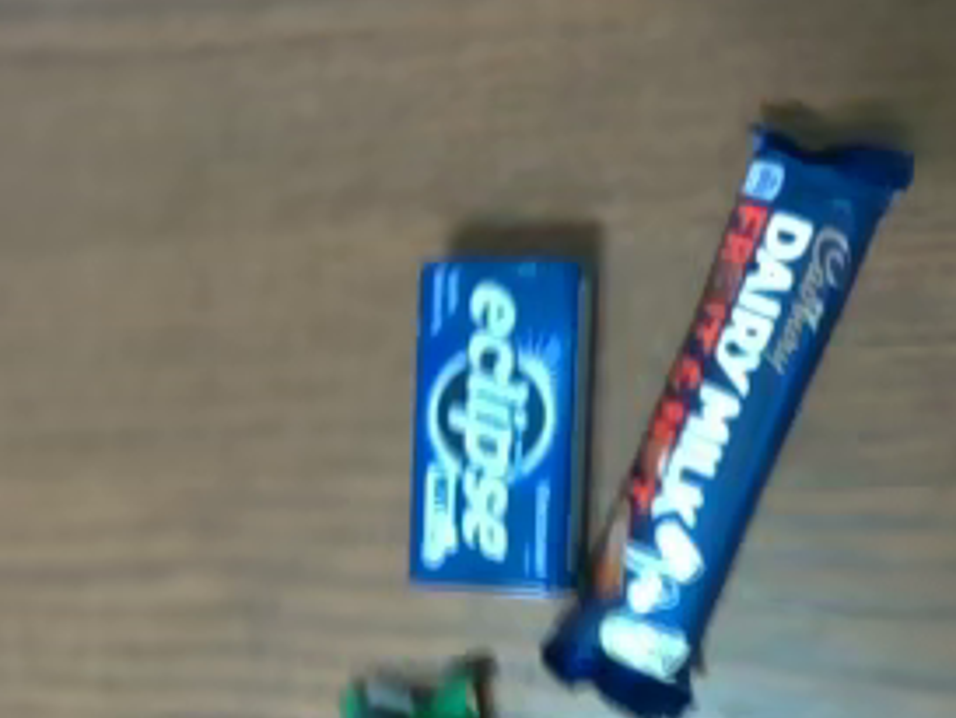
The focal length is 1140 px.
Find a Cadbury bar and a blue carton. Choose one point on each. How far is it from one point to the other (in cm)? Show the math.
Cadbury bar: pixel (817, 194), depth ≈ 25.2 cm
Blue carton: pixel (499, 499), depth ≈ 26.2 cm
Gap across the image ≈ 9.9 cm
Depth gap = 26.2 - 25.2 = 1.0 cm
Straight-line distance = √(gap across the image² + depth gap²) = √(9.9² + 1.0²) = 10.0 cm
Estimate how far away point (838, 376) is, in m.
0.270
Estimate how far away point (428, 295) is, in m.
0.265
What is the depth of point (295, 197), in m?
0.295
